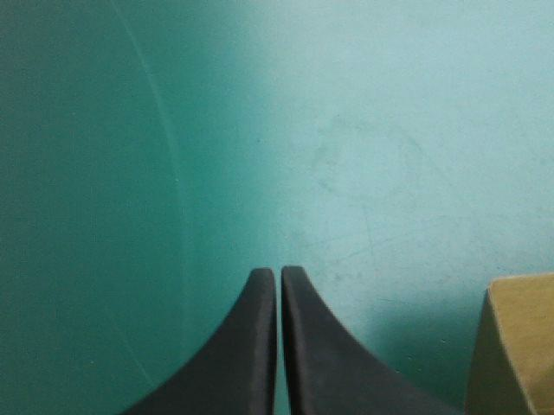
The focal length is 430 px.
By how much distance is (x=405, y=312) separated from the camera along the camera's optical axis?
33.4 centimetres

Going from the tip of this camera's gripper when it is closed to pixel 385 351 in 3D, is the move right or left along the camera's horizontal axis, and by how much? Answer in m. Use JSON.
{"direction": "right", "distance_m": 0.083}

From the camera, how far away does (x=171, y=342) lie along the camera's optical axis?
327mm

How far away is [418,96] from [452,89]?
32mm

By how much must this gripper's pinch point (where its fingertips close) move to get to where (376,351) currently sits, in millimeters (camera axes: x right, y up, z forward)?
(76, -94, 205)

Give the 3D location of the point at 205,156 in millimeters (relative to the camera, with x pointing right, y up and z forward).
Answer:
(-60, 26, 373)

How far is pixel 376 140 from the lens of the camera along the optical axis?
377mm

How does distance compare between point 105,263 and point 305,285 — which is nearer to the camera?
point 305,285

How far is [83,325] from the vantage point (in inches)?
13.07

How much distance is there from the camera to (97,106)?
389 mm

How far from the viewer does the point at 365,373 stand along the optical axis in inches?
2.70

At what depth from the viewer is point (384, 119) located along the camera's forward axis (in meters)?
0.383

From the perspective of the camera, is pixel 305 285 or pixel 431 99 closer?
pixel 305 285

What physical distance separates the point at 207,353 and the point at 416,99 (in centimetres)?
35.9

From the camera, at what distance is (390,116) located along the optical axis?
15.12 inches

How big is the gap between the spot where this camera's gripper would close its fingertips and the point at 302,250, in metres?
0.230

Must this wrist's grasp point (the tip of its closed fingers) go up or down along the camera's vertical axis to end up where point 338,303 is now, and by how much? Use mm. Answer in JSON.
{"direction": "down", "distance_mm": 61}

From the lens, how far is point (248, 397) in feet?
0.203

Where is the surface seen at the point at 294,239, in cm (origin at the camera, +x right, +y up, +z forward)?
(1.7, -4.4, 35.1)

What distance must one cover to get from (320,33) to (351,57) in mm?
39

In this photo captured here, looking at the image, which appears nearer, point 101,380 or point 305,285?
point 305,285

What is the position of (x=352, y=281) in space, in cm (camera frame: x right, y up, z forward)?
(6.3, -7.6, 34.1)

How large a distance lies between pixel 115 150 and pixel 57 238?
86mm

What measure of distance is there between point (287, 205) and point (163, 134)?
12.8 centimetres

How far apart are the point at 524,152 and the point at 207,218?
0.909ft
